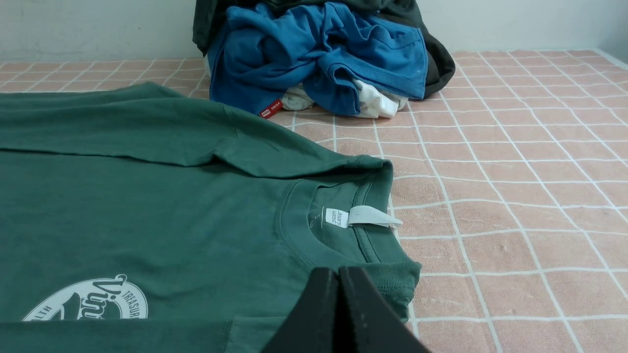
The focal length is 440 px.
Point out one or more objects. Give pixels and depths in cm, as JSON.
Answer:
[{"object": "collar", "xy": [343, 230], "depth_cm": 34.7}]

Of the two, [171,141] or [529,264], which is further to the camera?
[171,141]

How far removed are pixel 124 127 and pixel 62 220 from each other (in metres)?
0.126

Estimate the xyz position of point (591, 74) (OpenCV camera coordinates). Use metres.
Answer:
(0.364, -0.150, 0.607)

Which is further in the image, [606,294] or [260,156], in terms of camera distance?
[260,156]

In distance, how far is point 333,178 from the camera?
40.9 cm

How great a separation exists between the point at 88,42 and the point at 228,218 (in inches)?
21.56

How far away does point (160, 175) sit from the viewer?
1.352 feet

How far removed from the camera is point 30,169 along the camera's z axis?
41.2 cm

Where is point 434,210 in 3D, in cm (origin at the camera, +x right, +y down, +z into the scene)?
(9.7, 2.2, 38.8)

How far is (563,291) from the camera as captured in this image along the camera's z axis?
31.1 centimetres

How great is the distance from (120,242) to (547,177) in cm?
37.6

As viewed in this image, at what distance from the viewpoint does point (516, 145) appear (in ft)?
1.537

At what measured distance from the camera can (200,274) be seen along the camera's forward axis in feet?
1.031

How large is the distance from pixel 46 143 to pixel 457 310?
0.407 m

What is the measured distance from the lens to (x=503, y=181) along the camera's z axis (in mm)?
418

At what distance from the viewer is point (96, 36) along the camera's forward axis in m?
0.726

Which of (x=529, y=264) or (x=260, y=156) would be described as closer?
(x=529, y=264)
